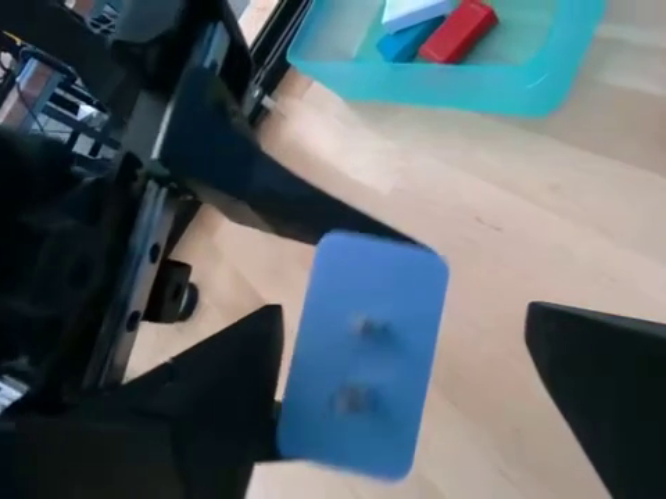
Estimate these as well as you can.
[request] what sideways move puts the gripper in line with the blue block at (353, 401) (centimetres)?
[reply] It comes to 1.4 centimetres to the left.
